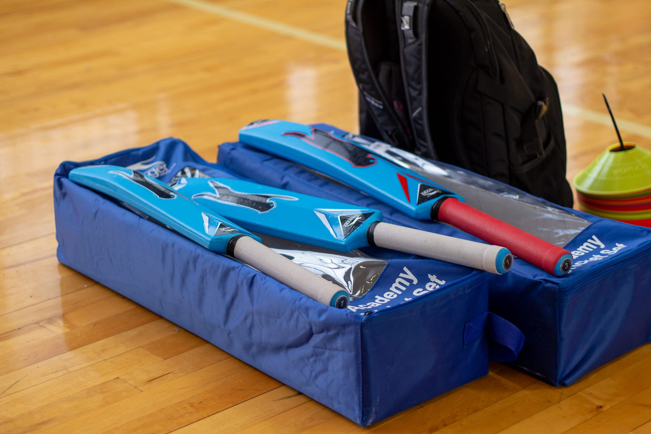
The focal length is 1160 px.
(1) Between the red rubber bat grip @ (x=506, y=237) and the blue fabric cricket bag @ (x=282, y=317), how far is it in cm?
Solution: 44 centimeters
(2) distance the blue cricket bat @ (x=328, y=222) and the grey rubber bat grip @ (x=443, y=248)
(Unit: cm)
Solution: 26 centimeters
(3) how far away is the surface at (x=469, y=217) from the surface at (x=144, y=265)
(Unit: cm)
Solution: 64 centimeters
